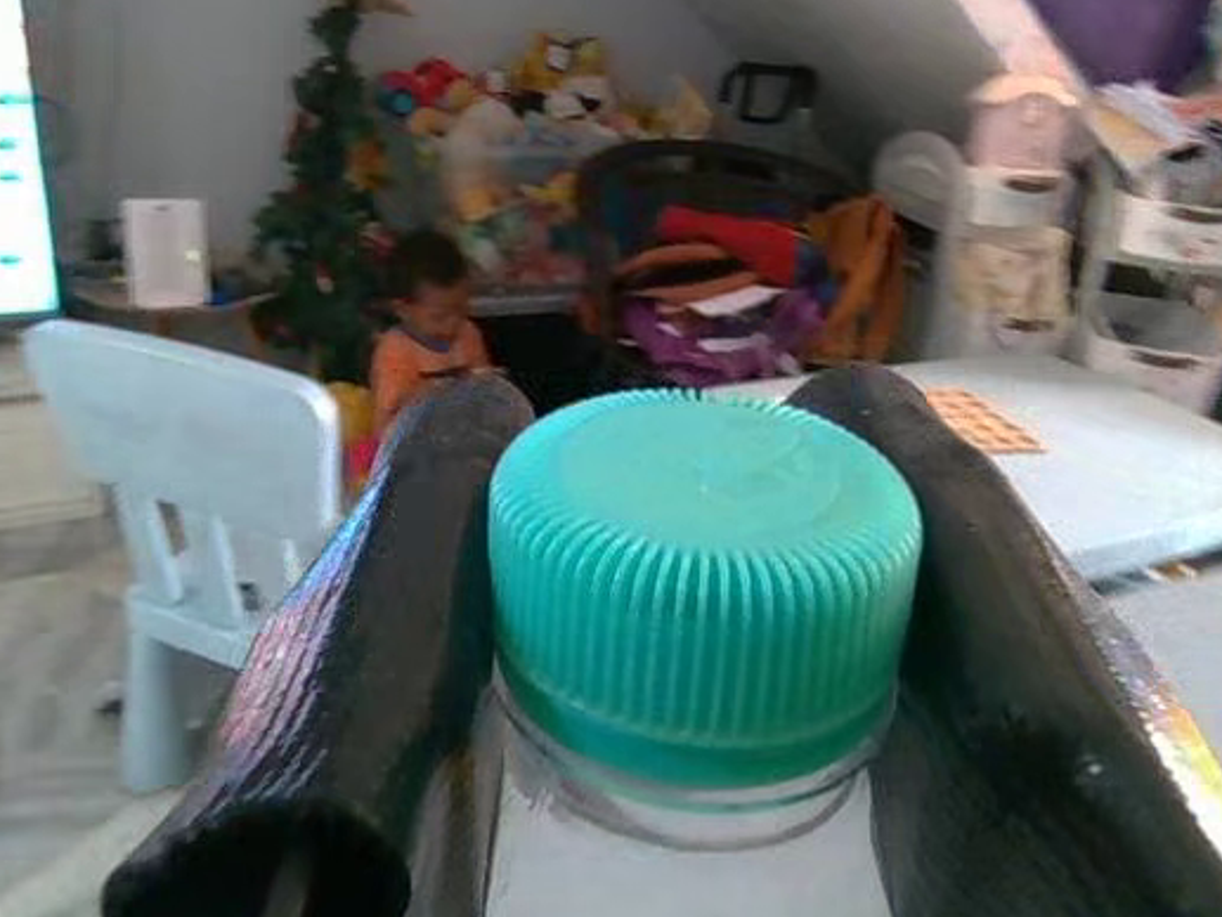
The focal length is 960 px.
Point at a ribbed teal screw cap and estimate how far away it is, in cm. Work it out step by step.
Position in the image: (705, 558)
Opposite edges: (492, 566), (907, 617)
Size in pixels = √((907 − 492)² + (617 − 566)²) = 418 px
Real size ≈ 2.9 cm
Distance = focal length × real size ÷ size in pixels = 960 × 2.9 ÷ 418 = 6.7 cm
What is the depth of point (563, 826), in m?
0.069
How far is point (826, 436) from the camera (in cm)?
7.7
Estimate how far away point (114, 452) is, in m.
1.014
